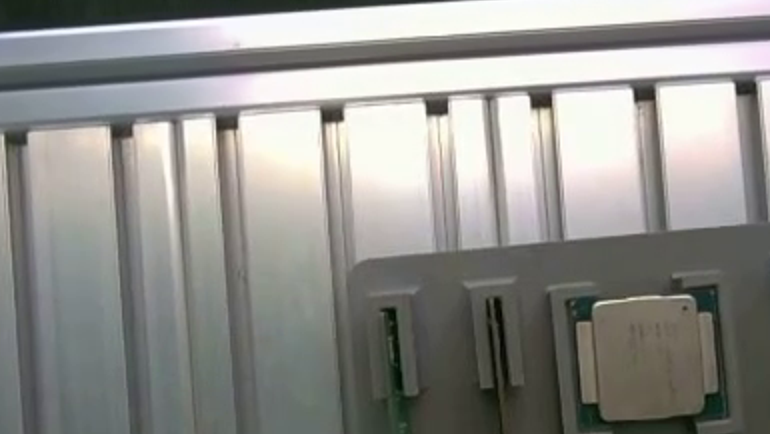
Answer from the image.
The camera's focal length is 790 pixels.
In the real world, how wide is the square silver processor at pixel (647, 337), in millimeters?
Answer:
Somewhere near 37 mm.
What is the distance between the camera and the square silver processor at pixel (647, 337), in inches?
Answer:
Maybe 10.9 in.
